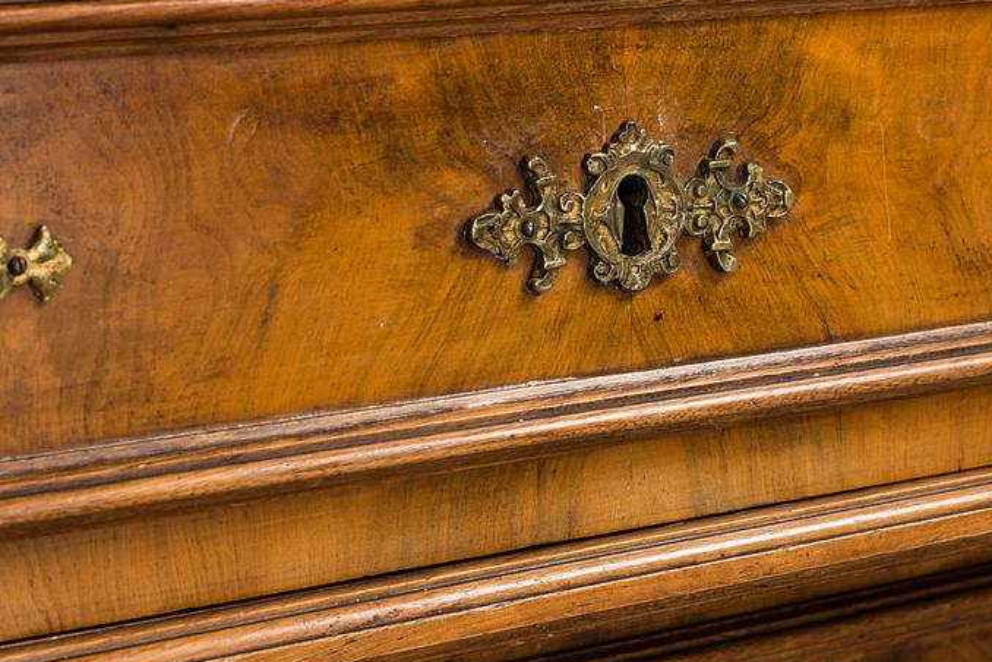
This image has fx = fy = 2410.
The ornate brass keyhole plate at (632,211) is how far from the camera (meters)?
0.658 m
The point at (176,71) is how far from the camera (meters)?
0.606 m
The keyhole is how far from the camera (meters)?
0.658 m
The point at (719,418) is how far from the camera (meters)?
0.671 m
